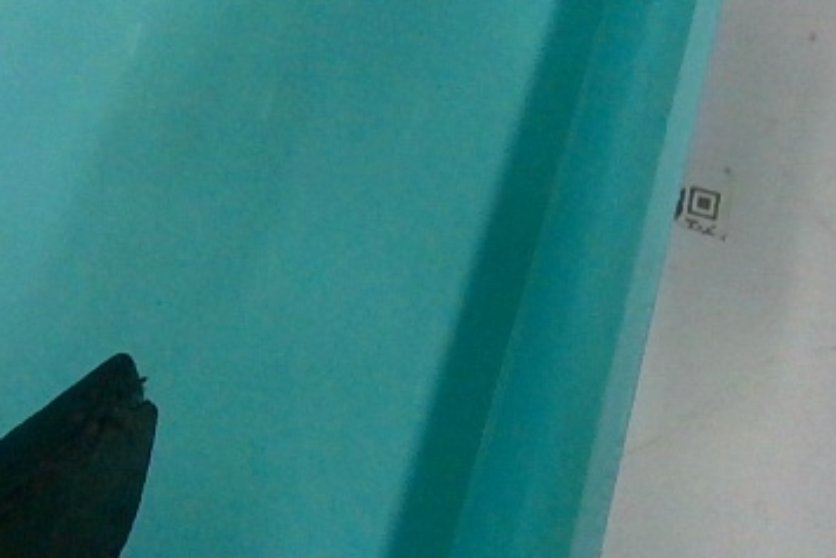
[request] tcp to the small square marker seen at (702,213) along the approach axis, how far
(1) 139 mm (2) 68 mm (3) 33 mm (4) 16 mm
[reply] 1
[request] Looking at the image, how far left or right of the fingertips is the small square marker seen at (702,213)?
(1) 54 mm right (2) 54 mm left
[reply] 1
